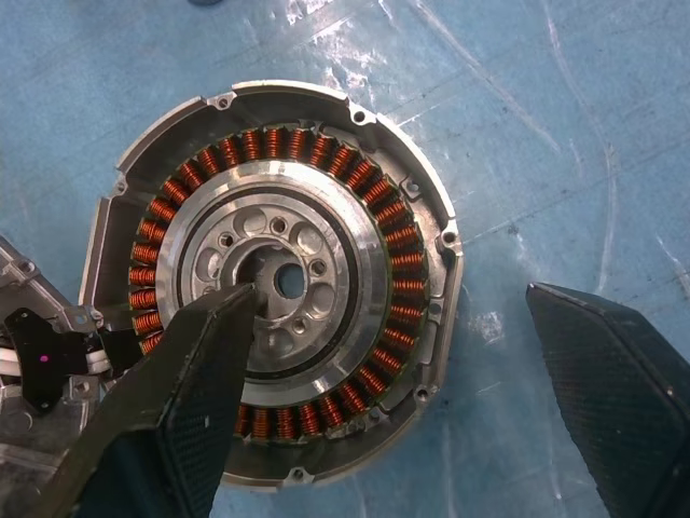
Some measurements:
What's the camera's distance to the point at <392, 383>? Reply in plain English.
Roughly 102 millimetres from the viewpoint.
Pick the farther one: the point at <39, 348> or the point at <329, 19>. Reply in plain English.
The farther one is the point at <329, 19>.
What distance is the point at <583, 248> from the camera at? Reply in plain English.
Its depth is about 117 millimetres.
